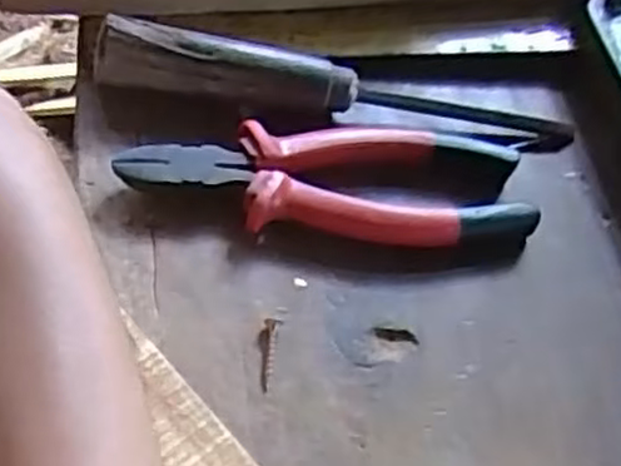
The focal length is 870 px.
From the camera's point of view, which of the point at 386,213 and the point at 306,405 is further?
the point at 386,213

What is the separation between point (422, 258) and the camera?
0.401 metres

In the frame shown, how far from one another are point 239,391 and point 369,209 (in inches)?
4.03

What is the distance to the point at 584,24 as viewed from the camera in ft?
1.639

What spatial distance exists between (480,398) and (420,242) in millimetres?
72

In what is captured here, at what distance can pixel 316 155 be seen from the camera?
41.1 cm

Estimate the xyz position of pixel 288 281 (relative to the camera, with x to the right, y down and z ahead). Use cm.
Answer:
(-1.1, 2.1, 38.3)

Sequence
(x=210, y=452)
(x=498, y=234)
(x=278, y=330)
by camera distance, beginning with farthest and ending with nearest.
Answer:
(x=498, y=234)
(x=278, y=330)
(x=210, y=452)

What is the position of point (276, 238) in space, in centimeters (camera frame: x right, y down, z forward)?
(-1.6, 0.3, 39.0)

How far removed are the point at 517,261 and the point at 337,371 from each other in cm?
10.2

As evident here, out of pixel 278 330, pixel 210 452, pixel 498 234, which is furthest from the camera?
pixel 498 234

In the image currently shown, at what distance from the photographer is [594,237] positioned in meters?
0.436

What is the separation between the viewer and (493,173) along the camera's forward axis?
1.429 ft

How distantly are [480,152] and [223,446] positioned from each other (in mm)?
196

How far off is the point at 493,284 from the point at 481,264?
0.033 ft

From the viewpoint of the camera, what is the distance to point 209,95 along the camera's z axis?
419 millimetres

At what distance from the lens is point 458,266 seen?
405 mm

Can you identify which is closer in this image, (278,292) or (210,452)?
(210,452)

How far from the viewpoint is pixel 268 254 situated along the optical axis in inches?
15.27

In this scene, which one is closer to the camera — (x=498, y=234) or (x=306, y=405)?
(x=306, y=405)

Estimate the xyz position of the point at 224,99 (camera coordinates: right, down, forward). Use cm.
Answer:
(-4.2, -6.4, 42.2)

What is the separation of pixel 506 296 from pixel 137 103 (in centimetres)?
19.2

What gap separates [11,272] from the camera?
0.263 metres
